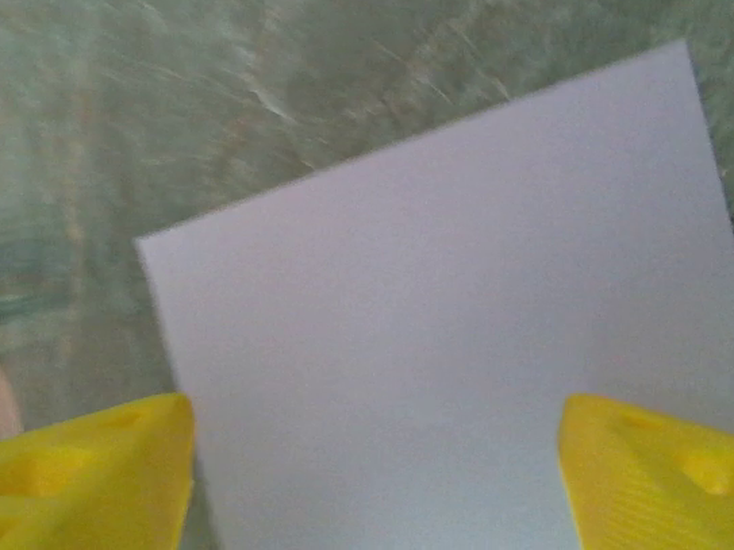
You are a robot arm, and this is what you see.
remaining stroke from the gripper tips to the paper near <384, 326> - 0.040 metres
